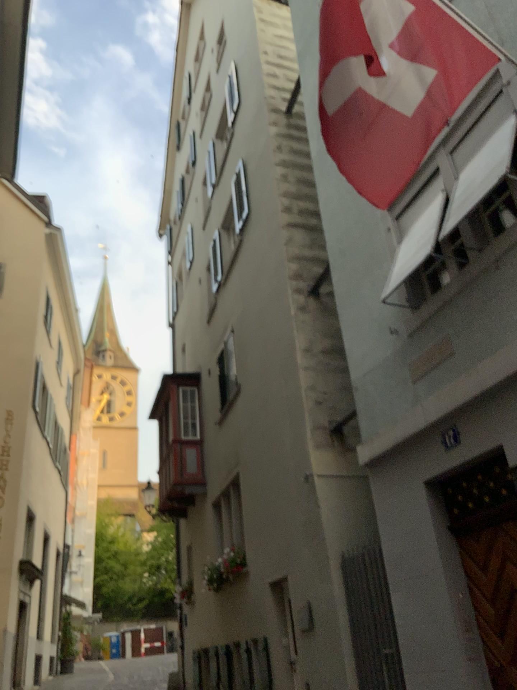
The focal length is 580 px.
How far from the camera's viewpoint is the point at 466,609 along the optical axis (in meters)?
4.39

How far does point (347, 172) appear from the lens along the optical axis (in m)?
3.20

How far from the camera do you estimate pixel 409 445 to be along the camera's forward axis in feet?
16.4

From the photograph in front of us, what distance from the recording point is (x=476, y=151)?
4621mm

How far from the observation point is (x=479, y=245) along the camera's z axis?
4.64m

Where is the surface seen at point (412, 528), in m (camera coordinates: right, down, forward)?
(1.27, 1.54, 4.84)

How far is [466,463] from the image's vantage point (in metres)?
4.44

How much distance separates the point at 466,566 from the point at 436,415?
46.8 inches

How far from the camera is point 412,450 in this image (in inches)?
196

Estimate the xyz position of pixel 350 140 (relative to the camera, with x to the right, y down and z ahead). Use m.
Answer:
(0.50, -1.13, 3.24)

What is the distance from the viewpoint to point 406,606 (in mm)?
4828

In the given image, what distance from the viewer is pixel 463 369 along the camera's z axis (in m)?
4.50

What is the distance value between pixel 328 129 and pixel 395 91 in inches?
17.5

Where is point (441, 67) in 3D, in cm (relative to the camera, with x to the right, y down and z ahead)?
(104, -158, 334)
